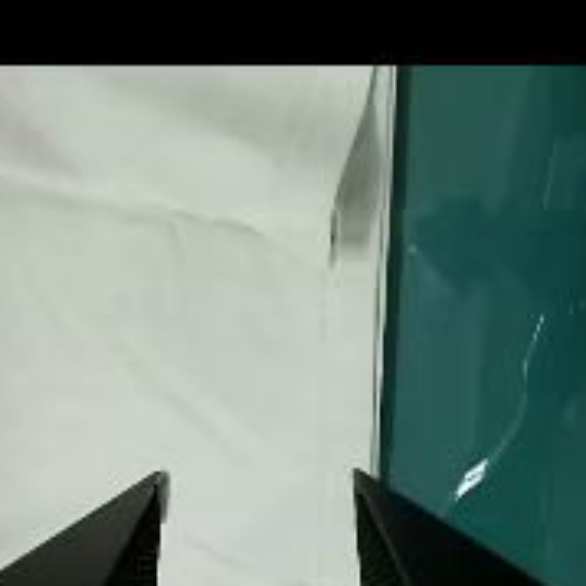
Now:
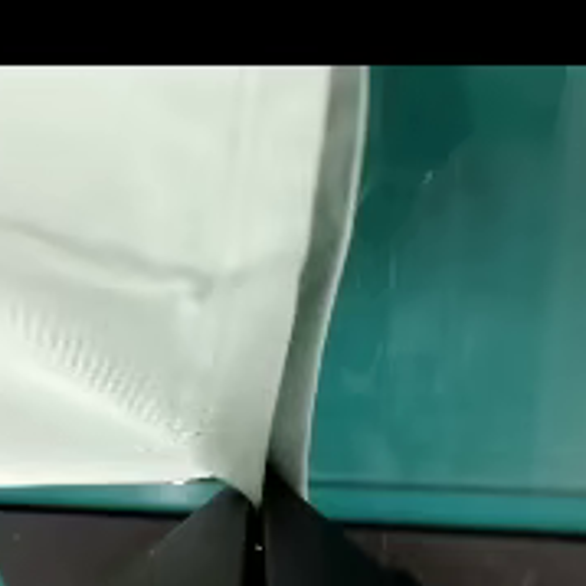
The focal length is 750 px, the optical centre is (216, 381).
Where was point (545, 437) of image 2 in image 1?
out of view
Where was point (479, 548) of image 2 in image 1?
out of view
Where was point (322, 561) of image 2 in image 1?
on the gripper
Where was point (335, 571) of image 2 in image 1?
on the gripper
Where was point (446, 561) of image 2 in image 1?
out of view
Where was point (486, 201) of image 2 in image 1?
out of view
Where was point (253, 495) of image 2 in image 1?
on the gripper
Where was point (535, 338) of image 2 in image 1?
out of view
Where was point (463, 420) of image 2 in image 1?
out of view
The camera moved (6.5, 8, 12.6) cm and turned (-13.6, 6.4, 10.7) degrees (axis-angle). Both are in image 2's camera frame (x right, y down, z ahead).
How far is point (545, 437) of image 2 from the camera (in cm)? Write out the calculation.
Same point in image 1: out of view, so can't triangulate
Estimated depth ~ 25.2 cm
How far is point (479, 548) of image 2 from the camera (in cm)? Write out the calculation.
Same point in image 1: out of view, so can't triangulate
Estimated depth ~ 28.5 cm
